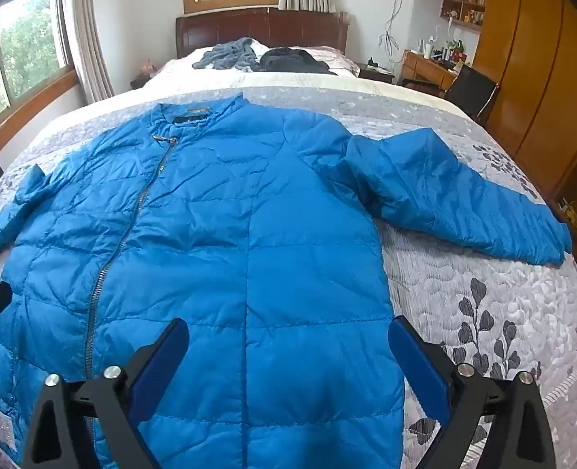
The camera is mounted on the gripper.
What's the distance to point (x=216, y=397) from the camera position, in centimetres? Digits only. -> 11.7
Which is farther away in this picture, point (x=372, y=341) or point (x=321, y=70)? -> point (x=321, y=70)
What's farther from the viewpoint: point (x=254, y=47) or point (x=463, y=401)? -> point (x=254, y=47)
In this image, which is closer: point (x=314, y=340) or point (x=150, y=221)? -> point (x=314, y=340)
Please determine how far apart point (x=463, y=401) and point (x=314, y=340) are. [centimetres] Digits only. -> 10.5
